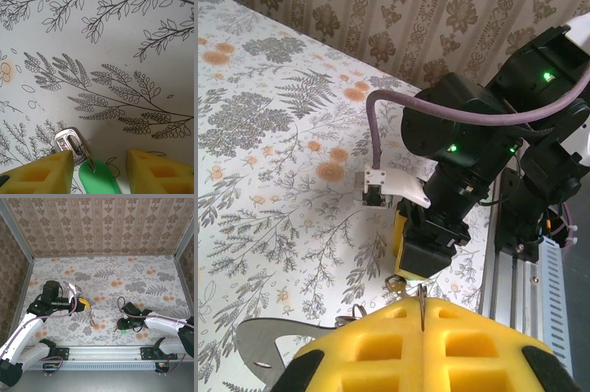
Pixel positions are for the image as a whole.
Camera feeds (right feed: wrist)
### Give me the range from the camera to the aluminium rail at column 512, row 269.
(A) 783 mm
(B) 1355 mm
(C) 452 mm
C

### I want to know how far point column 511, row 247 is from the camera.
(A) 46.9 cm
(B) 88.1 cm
A

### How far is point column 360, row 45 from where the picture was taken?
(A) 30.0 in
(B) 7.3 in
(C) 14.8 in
A

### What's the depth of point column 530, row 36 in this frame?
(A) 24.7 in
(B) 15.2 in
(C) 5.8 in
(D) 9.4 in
A

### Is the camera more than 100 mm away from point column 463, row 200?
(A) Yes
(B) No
A

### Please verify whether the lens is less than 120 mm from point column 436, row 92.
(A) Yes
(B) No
B

